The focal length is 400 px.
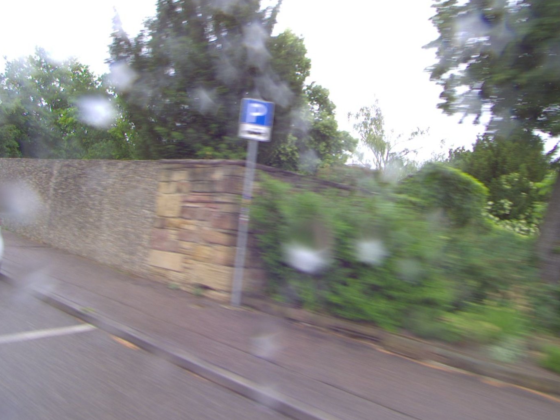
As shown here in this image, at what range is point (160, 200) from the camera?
7.44 m

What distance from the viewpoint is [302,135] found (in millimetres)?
22503

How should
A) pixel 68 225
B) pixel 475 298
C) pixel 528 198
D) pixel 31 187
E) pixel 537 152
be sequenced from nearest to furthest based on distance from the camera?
pixel 475 298 → pixel 537 152 → pixel 68 225 → pixel 31 187 → pixel 528 198

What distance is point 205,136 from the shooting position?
9.30 m

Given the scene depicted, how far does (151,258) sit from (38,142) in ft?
110

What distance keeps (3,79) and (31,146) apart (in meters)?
5.68

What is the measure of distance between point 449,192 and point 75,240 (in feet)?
31.8

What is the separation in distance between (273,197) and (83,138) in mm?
22780

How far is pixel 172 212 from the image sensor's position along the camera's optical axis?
7184 mm

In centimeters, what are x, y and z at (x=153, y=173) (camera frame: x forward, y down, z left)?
(786, -70, 250)

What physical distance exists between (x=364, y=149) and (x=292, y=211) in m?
40.0

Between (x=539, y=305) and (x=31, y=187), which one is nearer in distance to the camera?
(x=539, y=305)

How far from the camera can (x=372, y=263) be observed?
546 cm

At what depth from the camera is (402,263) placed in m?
5.58

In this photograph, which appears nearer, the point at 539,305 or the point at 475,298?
the point at 539,305

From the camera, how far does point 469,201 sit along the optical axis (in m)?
11.8

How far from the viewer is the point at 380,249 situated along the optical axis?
215 inches

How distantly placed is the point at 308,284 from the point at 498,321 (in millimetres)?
2451

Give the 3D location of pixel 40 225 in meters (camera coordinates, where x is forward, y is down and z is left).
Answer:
(10.76, 0.39, 6.52)

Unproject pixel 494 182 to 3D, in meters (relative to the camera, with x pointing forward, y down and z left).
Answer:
(18.13, -1.17, -9.56)

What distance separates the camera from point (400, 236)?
18.6ft

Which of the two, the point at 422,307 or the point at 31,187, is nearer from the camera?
the point at 422,307

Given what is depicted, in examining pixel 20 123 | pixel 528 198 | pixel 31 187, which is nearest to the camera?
pixel 31 187
